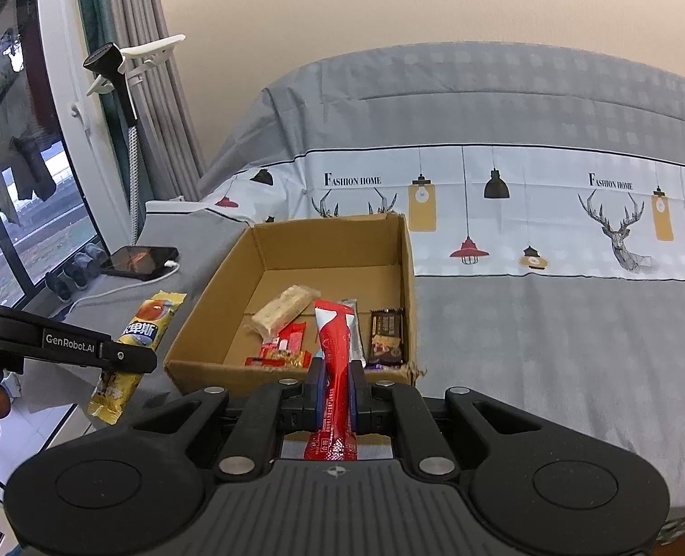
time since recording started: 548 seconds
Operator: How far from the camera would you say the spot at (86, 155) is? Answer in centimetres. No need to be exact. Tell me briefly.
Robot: About 85 cm.
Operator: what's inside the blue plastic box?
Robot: it's a brown cardboard box, with packaged snacks inside
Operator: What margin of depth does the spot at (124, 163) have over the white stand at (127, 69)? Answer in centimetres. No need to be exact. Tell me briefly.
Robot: Roughly 22 cm.
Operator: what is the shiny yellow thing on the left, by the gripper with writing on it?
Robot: it's a packaged snack in a yellow wrapper.
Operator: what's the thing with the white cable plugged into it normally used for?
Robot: calls, messages and going online
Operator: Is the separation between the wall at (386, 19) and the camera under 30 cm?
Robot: no
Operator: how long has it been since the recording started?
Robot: it's been 548 seconds since the recording started.
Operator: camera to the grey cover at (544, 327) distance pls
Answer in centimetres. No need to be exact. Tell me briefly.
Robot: About 46 cm from the camera.
